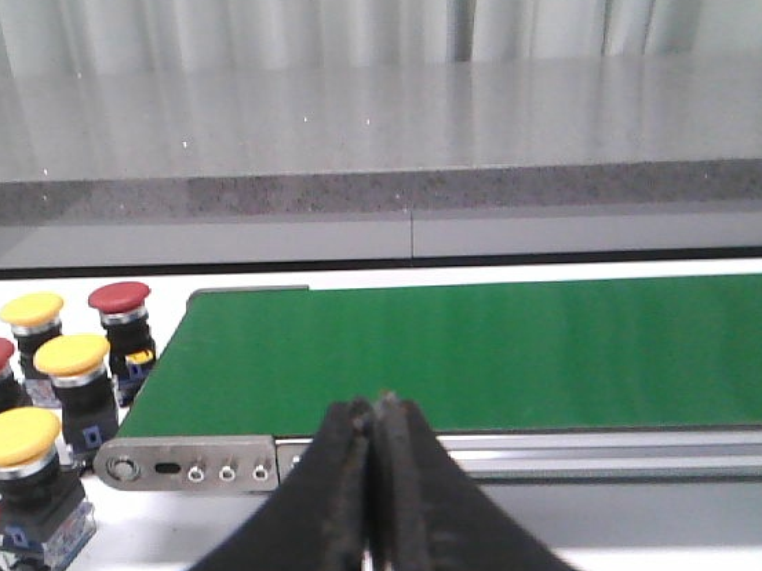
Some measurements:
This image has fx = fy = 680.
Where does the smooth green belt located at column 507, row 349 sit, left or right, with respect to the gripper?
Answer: Right.
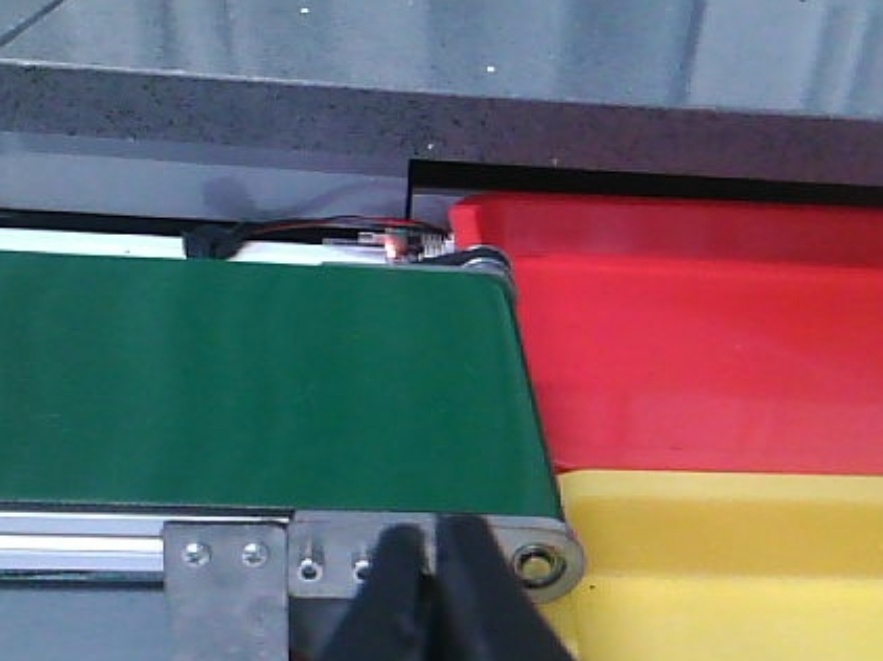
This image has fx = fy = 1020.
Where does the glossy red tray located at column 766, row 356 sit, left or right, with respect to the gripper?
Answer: Right.
